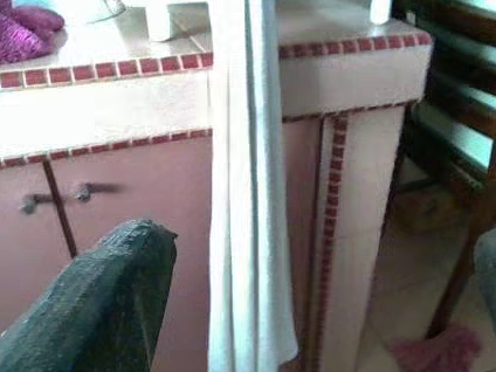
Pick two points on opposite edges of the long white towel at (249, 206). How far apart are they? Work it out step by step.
True size ~ 8.2 cm
Endpoints: (212, 207), (285, 206)
Apparent size = sqrt((285 - 212)**2 + (207 - 206)**2) = 73 px
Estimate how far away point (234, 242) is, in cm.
52.9
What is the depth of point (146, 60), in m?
0.446
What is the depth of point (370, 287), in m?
0.834
